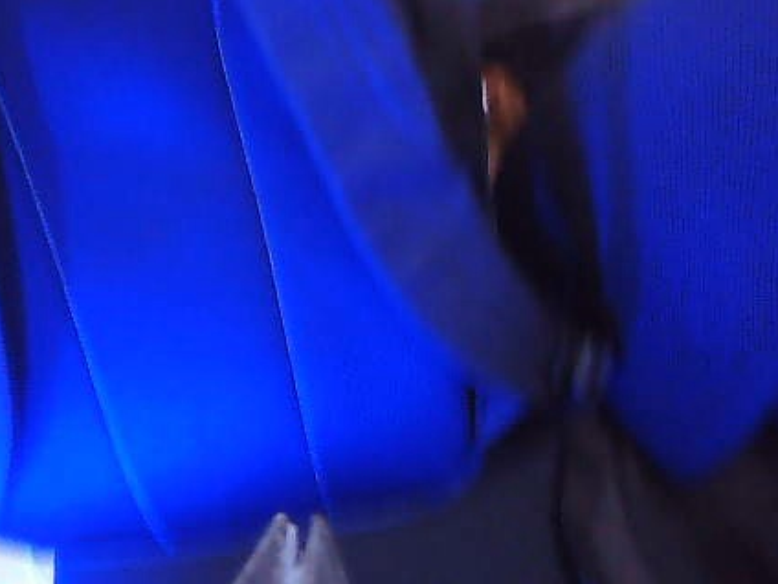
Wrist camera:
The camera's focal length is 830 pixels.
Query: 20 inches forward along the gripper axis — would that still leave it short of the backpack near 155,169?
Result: no
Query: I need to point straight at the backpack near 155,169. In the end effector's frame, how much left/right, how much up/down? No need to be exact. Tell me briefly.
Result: It's 4 inches left and 4 inches down.
